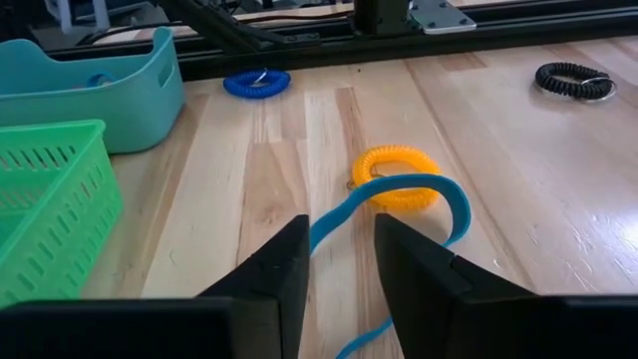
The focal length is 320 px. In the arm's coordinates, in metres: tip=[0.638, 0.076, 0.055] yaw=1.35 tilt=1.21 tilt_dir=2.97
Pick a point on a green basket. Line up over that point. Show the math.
Green basket: at (61, 197)
Going straight down, the gripper lands at: (357, 309)
Offset right in the picture ~ -0.123 m
Offset up in the picture ~ 0.029 m
Picture right, in the arm's axes = (cos(yaw), sin(yaw)) = (cos(1.35), sin(1.35)) = (0.219, 0.976)
Picture up, in the arm's axes = (-sin(yaw), cos(yaw)) = (-0.976, 0.219)
Move = offset right * picture right + offset up * picture up = -0.123 * (0.219, 0.976) + 0.029 * (-0.976, 0.219) = (-0.055, -0.114) m
New position = tip + move = (0.638, 0.076) + (-0.055, -0.114) = (0.583, -0.038) m
Distance to move = sqrt((-0.055)**2 + (-0.114)**2) = 0.127 m
Lined up before moving (within 0.02 m)? 0.127 >= 0.02, so no
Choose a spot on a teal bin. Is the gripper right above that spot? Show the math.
Teal bin: at (50, 94)
Going straight down, the gripper lands at: (357, 309)
Offset right in the picture ~ -0.171 m
Offset up in the picture ~ 0.106 m
Picture right, in the arm's axes = (cos(yaw), sin(yaw)) = (cos(1.35), sin(1.35)) = (0.219, 0.976)
Picture up, in the arm's axes = (-sin(yaw), cos(yaw)) = (-0.976, 0.219)
Move = offset right * picture right + offset up * picture up = -0.171 * (0.219, 0.976) + 0.106 * (-0.976, 0.219) = (-0.141, -0.144) m
New position = tip + move = (0.638, 0.076) + (-0.141, -0.144) = (0.497, -0.068) m
Distance to move = sqrt((-0.141)**2 + (-0.144)**2) = 0.202 m
Lined up (within 0.02 m)? 0.202 >= 0.02, so no
